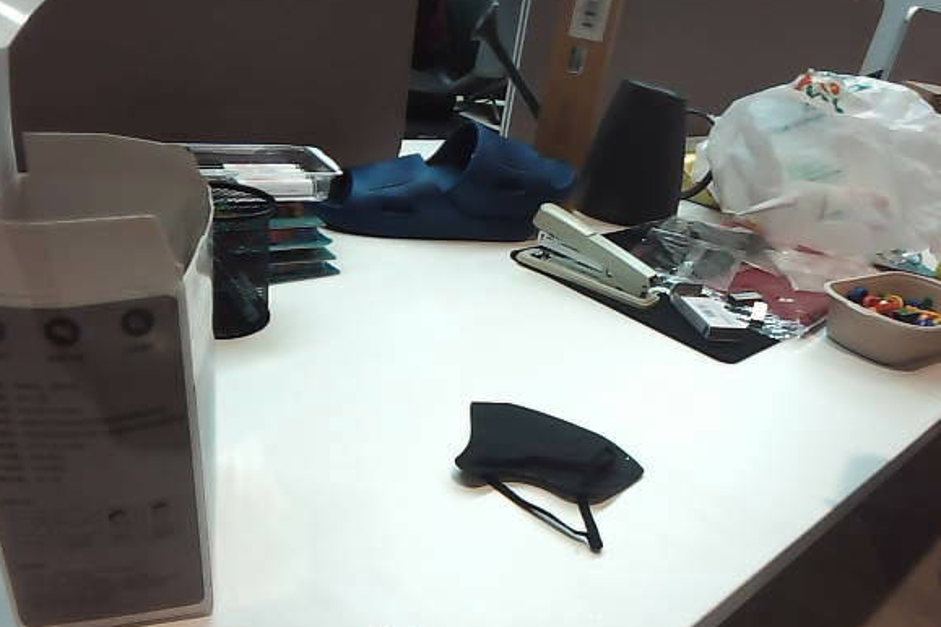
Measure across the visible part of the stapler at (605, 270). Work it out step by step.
Actual size ≈ 14.8 cm
Edge pixels: (539, 234), (656, 298)
Size in pixels = sqrt((656 - 539)^2 + (298 - 234)^2) = 133 px
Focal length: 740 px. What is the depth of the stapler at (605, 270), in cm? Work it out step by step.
Distance = focal length * actual size / size in pixels = 740 * 14.8 / 133 = 82.3 cm
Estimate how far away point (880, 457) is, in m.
0.565
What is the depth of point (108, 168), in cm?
34.0
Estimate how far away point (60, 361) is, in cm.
25.6
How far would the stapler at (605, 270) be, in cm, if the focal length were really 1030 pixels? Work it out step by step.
Distance = focal length * actual size / size in pixels = 1030 * 14.8 / 133 = 114.6 cm
